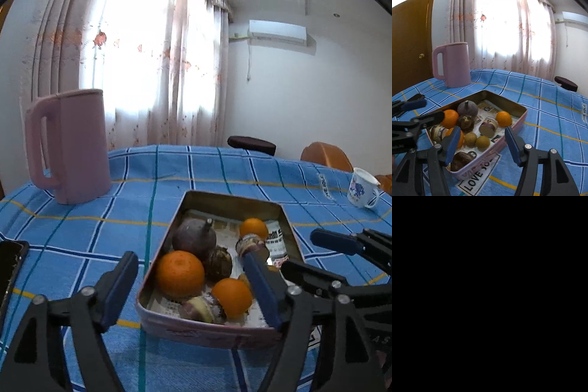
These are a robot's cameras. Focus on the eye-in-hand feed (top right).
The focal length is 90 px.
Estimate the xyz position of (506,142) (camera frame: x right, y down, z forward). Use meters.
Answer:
(0.031, 0.081, 0.154)

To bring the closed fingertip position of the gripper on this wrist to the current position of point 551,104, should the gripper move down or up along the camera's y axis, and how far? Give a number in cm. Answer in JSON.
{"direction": "up", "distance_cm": 2.5}

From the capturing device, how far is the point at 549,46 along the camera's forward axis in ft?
5.06

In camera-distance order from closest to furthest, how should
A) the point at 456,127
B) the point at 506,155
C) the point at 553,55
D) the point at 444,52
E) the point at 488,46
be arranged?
the point at 456,127
the point at 506,155
the point at 444,52
the point at 488,46
the point at 553,55

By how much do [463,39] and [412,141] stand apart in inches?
41.80

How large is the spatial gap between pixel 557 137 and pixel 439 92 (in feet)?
1.48

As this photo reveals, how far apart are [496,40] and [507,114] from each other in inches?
45.60

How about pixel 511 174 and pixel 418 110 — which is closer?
pixel 511 174

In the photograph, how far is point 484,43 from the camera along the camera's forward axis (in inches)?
38.04

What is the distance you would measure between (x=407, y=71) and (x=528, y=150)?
116.0 cm

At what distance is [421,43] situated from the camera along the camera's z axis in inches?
26.92

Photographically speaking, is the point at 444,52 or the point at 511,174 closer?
the point at 511,174

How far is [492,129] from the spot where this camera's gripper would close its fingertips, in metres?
0.05

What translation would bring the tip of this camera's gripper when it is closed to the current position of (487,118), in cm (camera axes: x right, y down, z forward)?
(0.4, -0.2, 6.5)

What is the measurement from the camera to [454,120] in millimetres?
186

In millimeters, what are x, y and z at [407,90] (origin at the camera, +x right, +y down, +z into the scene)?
(-409, -47, 328)

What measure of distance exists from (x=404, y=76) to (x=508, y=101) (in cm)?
109.4

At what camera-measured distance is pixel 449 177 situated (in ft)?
0.32

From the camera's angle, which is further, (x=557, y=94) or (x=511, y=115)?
(x=557, y=94)

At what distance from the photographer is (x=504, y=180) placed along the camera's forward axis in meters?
0.10

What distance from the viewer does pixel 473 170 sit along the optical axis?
4.08 inches

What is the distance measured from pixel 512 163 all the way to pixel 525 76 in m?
0.37

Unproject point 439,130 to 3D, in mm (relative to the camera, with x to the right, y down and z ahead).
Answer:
(-96, 62, 149)

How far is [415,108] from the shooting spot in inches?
5.43

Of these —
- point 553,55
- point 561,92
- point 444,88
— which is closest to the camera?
point 561,92

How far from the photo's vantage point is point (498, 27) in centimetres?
94.7

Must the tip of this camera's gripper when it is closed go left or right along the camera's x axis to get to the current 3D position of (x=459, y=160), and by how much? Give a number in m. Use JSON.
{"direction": "left", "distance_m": 0.037}
